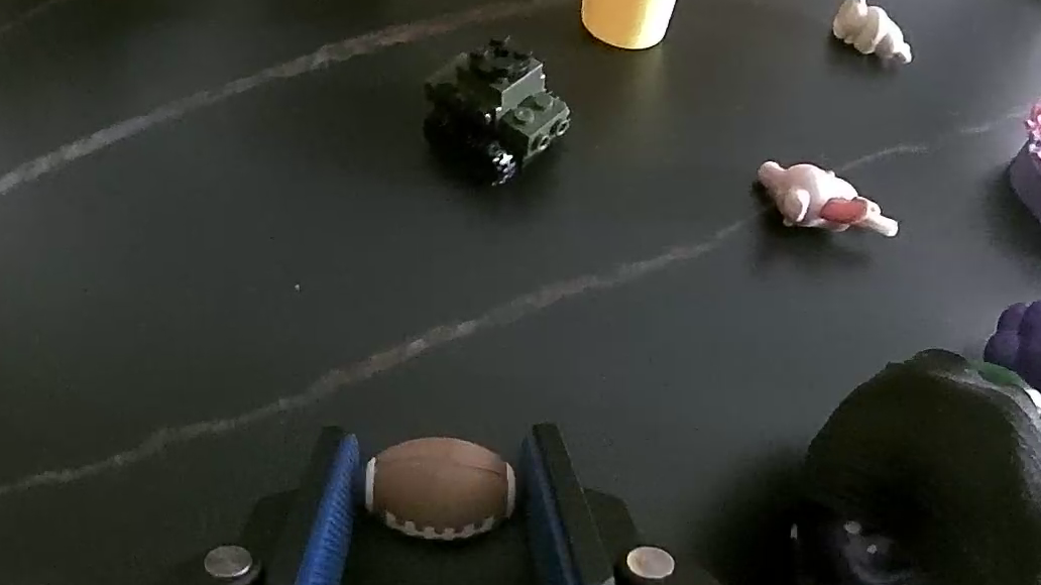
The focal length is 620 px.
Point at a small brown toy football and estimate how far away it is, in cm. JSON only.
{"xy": [433, 487], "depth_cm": 10.9}
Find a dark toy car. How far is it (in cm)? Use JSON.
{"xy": [494, 118], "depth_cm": 15.1}
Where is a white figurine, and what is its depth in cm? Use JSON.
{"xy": [864, 27], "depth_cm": 18.8}
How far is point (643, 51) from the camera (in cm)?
19.4
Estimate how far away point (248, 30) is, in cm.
20.9
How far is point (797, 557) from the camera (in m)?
0.09
